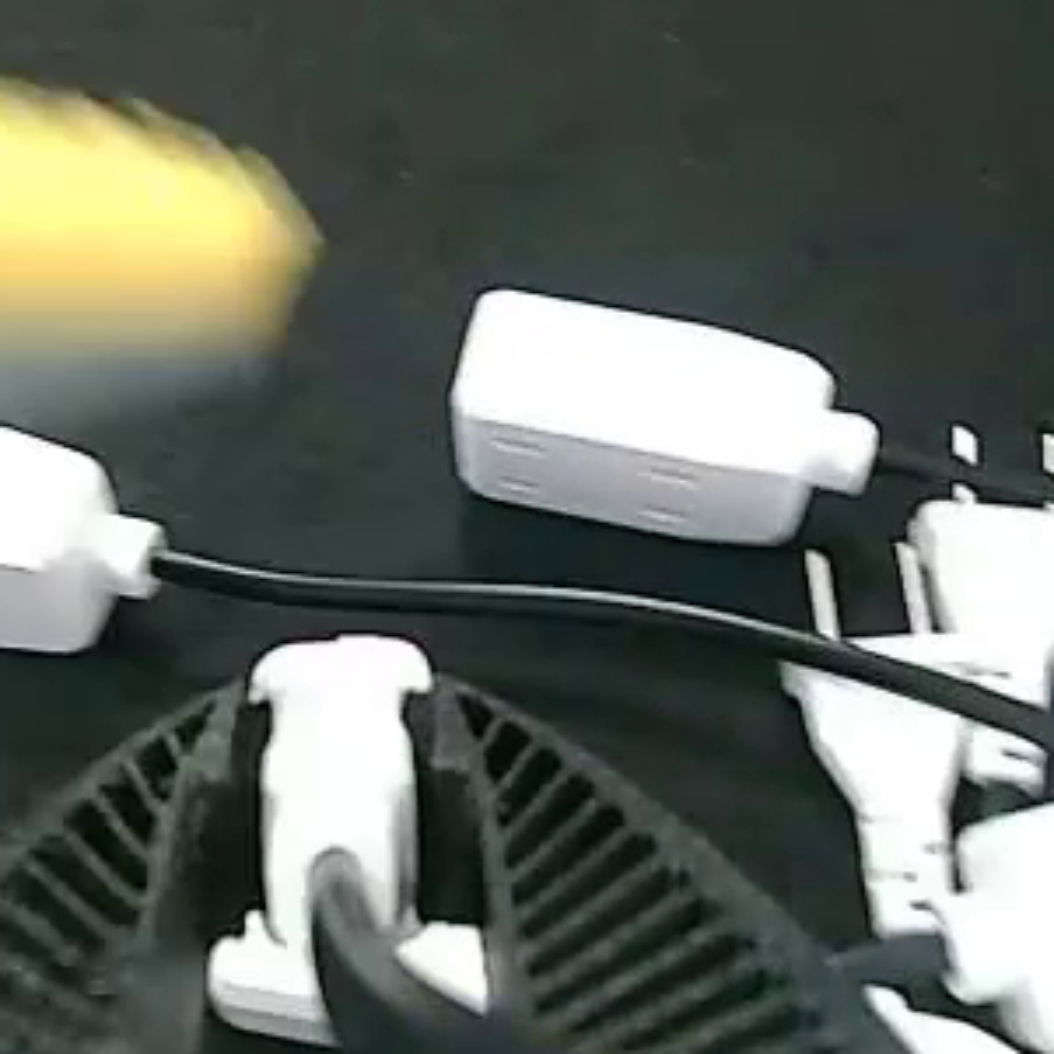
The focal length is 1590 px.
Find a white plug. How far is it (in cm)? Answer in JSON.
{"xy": [677, 428], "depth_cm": 20.8}
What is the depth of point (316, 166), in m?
0.27
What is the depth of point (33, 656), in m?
0.22
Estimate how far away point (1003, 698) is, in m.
0.20
